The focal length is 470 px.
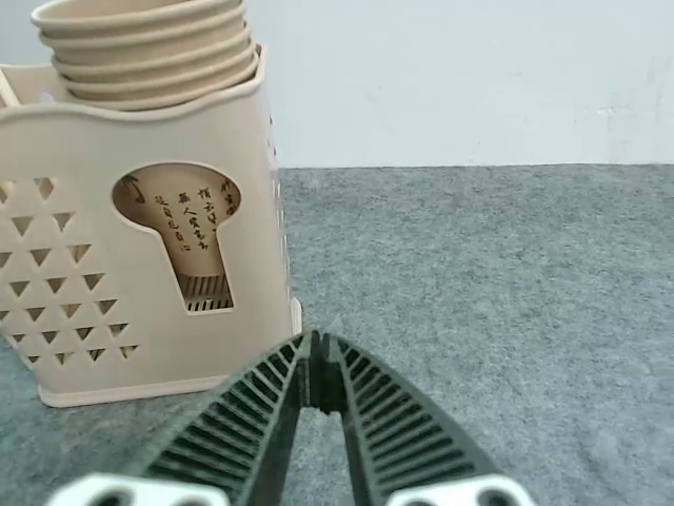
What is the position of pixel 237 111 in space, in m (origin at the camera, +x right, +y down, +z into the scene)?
(-0.039, -0.050, 0.168)

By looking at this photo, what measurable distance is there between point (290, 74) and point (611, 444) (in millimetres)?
360

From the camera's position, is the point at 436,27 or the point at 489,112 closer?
the point at 436,27

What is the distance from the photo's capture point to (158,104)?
0.16 m

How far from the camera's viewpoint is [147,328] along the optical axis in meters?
0.23

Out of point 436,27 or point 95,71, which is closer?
point 95,71

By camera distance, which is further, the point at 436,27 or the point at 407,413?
the point at 436,27

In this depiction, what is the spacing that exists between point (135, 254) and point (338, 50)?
279 millimetres

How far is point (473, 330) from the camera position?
0.28 m

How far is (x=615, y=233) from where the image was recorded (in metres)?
0.36

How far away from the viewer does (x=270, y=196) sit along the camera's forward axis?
0.20 meters

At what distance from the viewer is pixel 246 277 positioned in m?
0.21

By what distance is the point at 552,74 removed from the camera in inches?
16.02

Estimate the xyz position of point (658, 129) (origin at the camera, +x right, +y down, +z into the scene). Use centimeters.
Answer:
(27.9, -11.2, 42.9)

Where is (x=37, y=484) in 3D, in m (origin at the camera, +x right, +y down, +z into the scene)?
(-0.143, 0.105, 0.216)

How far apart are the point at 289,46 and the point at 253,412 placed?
37.2cm

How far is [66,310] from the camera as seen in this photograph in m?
0.21

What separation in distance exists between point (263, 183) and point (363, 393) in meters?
0.11

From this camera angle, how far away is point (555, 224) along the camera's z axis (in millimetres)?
373

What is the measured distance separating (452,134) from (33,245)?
353mm

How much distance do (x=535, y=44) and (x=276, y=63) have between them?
218 mm

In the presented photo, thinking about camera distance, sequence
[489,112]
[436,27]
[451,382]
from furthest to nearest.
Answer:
[489,112] > [436,27] > [451,382]

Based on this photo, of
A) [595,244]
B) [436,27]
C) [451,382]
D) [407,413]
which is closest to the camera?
[407,413]
